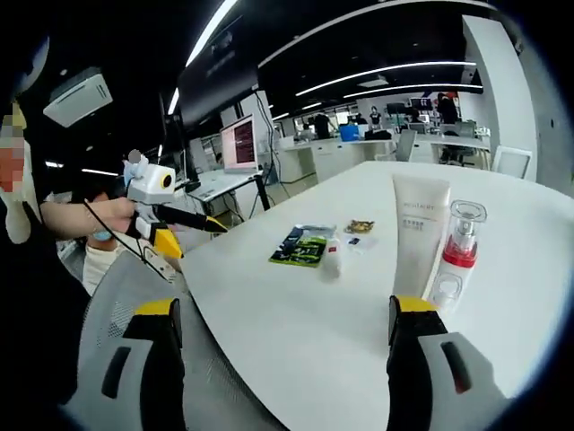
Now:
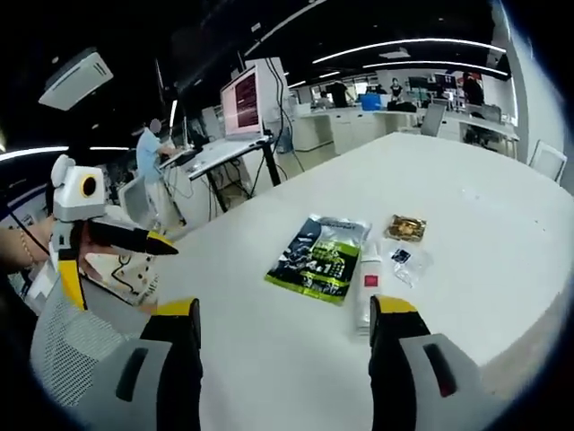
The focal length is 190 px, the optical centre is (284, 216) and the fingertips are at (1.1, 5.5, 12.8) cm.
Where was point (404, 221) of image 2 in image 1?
[359, 223]
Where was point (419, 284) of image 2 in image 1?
[365, 254]
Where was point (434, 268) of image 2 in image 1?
[379, 246]
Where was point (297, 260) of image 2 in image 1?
[287, 249]
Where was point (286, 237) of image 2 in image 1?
[280, 238]
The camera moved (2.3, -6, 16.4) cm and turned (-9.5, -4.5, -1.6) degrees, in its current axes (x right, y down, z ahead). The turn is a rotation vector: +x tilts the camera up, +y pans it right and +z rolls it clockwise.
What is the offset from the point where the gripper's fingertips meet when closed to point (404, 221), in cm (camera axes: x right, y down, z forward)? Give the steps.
Match in image 1: (359, 223)
Lens distortion: large, but it mostly cancels out here
With the camera's turn undone = (359, 223) rotated by (9.5, 4.5, 1.6) degrees = (378, 193)
Shift in y = 193 - 221 = -28 px
Pixels from centre = 193 - 216 = -23 px
Depth = (focal length * move down - pixels from centre * move ahead) / shift = (190 * (-6) - (-23) * 16.4) / (-28) = (-1140 - (-377.2)) / (-28) = -762.8 / (-28) = 27.2 cm
Right of the camera ≈ 20.0 cm
Down from the camera ≈ 0.9 cm
Offset = (right, down, depth) - fingertips = (20.0, 0.9, 27.2) - (1.1, 5.5, 12.8) = (18.9, -4.6, 14.4) cm
Between the fingers? no
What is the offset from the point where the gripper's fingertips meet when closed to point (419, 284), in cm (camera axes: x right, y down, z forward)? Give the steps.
Match in image 1: (365, 254)
Lens distortion: too large to triangulate
Depth by eye ≈ 17.7 cm
Right of the camera ≈ 16.4 cm
Down from the camera ≈ 8.3 cm
Offset = (right, down, depth) - fingertips = (16.4, 8.3, 17.7) - (1.1, 5.5, 12.8) = (15.3, 2.8, 4.9) cm
Between the fingers? no
